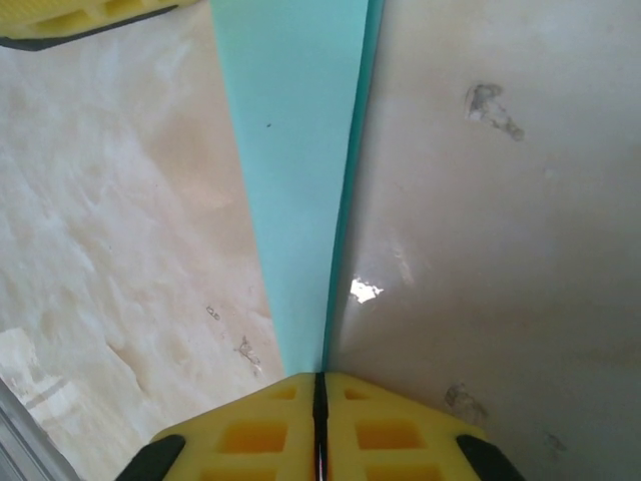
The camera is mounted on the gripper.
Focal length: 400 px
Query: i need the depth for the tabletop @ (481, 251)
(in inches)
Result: around 2.8 inches
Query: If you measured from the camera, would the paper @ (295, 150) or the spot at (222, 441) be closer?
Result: the spot at (222, 441)
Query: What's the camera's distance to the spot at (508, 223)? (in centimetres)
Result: around 6.7 centimetres
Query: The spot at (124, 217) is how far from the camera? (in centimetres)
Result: around 12.8 centimetres
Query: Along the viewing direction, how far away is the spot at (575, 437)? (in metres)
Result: around 0.067 metres
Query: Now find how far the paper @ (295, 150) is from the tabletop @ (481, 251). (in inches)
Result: around 1.7 inches
